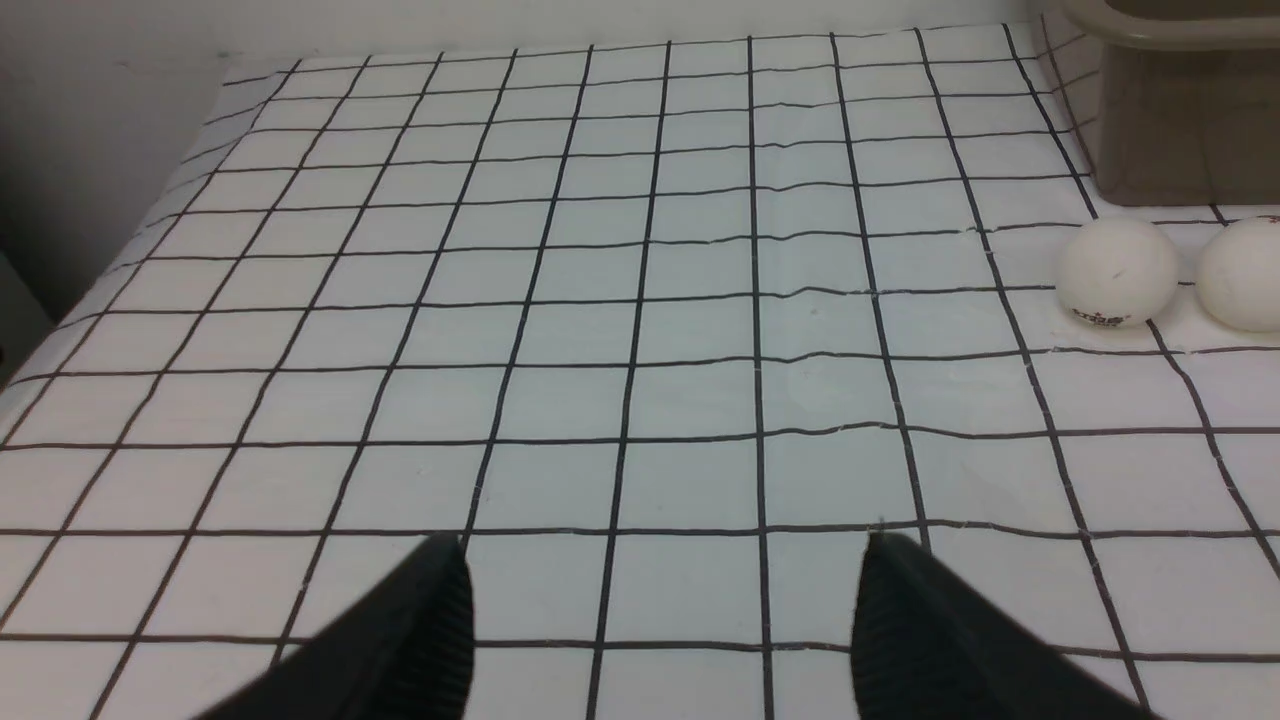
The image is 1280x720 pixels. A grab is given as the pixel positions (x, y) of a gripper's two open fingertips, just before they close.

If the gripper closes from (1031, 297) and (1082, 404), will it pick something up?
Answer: No

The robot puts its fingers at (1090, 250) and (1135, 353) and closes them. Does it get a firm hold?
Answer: Yes

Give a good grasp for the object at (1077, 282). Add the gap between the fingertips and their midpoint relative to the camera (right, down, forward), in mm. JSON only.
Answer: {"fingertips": [[1045, 264], [1174, 332]], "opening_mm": 53, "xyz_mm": [170, -27, 333]}

